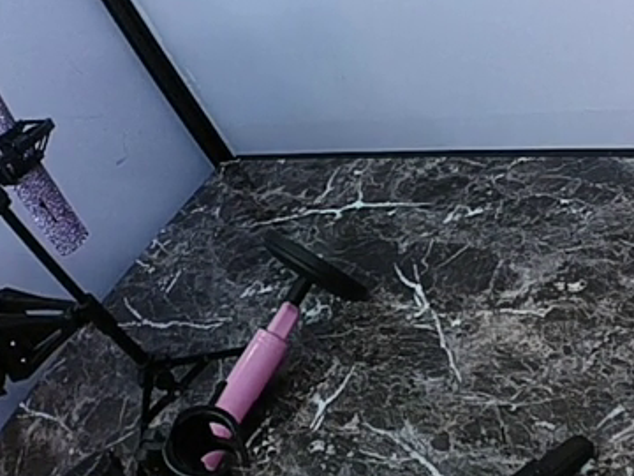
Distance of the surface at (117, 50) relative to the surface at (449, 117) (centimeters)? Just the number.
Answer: 54.5
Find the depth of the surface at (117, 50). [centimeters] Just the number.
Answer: 90.0
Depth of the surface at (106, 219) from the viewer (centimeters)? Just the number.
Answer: 91.6
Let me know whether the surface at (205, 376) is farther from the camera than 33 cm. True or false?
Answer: True.
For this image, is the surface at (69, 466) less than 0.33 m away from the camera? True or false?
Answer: False.
